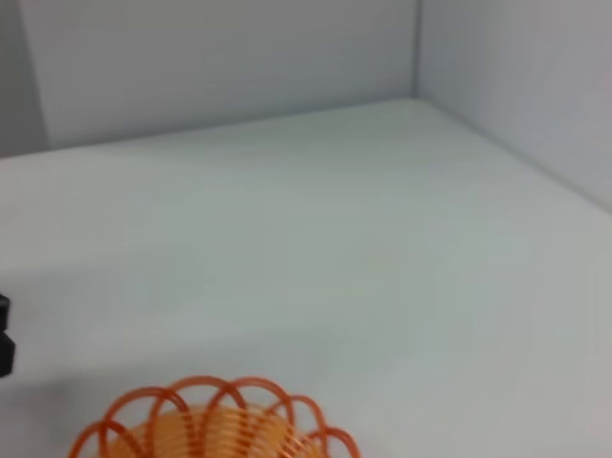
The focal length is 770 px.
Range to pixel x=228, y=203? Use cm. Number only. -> 64.6
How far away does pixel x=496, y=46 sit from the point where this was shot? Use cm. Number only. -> 72.4
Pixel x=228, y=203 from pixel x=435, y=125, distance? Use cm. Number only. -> 25.9
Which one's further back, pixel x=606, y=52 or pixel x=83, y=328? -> pixel x=606, y=52
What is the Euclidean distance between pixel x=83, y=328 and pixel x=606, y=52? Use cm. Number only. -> 42.2
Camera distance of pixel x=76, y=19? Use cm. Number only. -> 74.2
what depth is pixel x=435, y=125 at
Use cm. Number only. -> 79.2
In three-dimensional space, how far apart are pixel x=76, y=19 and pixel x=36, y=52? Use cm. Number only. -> 4.9
